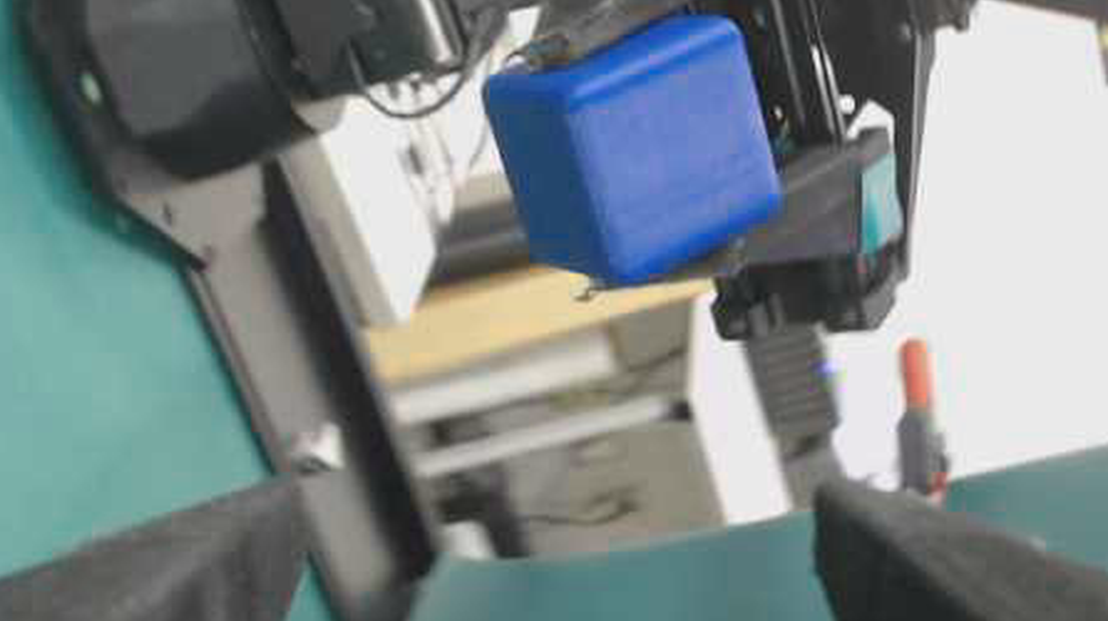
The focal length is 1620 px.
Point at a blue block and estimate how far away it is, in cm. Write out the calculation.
Pixel: (634, 147)
Endpoints: (516, 194), (762, 117)
Span in the image = sqrt((762 - 516)^2 + (194 - 117)^2) = 258 px
True span ≈ 5.0 cm
Depth = focal length * true span / span in the image = 1620 * 5.0 / 258 = 31.4 cm
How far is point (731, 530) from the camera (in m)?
0.944
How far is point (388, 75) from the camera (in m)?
0.735
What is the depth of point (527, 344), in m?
2.277
